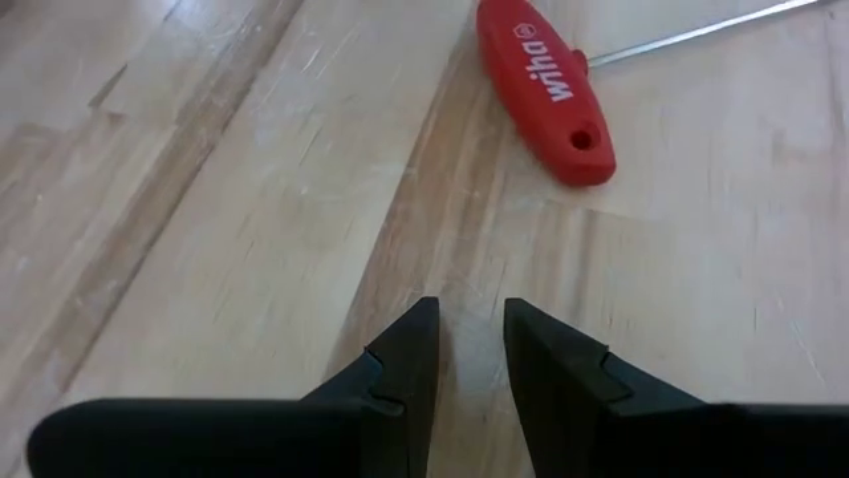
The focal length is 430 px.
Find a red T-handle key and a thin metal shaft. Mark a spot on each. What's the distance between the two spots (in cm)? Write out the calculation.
Red T-handle key: at (537, 71), depth ≈ 12.8 cm
Thin metal shaft: at (593, 64), depth ≈ 14.6 cm
Offset across the image ≈ 2.6 cm
Depth offset = 14.6 - 12.8 = 1.8 cm
Distance = sqrt(offset across the image^2 + depth offset^2) = sqrt(2.6^2 + 1.8^2) = 3.2 cm
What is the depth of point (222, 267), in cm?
13.1
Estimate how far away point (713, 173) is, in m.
0.125
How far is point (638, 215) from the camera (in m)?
0.123
